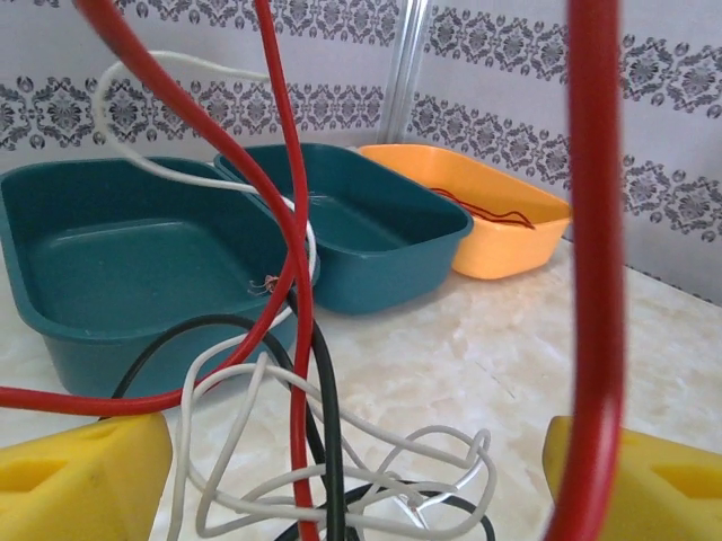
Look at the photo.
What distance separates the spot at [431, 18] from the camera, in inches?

About 28.1 in

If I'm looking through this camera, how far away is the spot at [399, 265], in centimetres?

About 32.2 cm

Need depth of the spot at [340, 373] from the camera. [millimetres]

About 294 mm

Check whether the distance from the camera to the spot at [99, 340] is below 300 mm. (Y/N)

Y

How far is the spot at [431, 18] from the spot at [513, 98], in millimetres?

About 198 mm

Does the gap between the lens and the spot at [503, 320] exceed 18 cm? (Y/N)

Y

